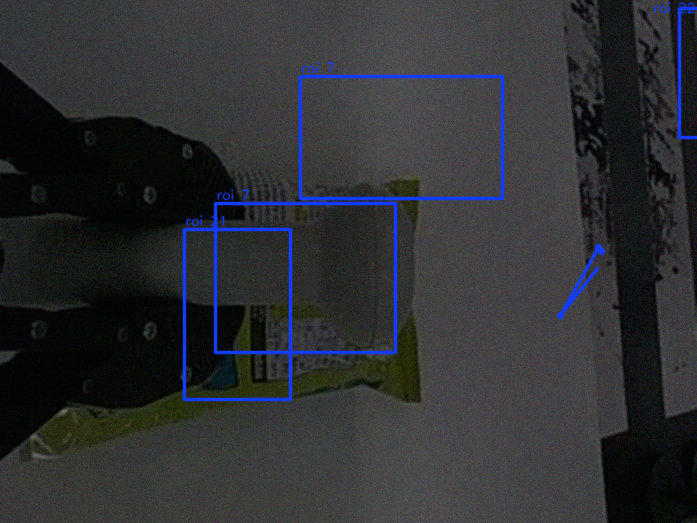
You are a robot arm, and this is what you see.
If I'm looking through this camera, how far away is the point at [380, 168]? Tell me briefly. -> It's about 40.2 cm away.
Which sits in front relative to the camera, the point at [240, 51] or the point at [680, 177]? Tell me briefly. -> I'd say the point at [240, 51].
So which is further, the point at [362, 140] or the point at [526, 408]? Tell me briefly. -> It's the point at [526, 408].
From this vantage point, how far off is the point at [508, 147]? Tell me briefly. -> Approximately 48.9 cm.
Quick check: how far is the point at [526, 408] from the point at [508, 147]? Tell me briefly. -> Looks like 27.2 cm.
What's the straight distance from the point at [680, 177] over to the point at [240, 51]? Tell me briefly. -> ~267.2 cm
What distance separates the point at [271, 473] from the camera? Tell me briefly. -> About 32.9 cm from the camera.
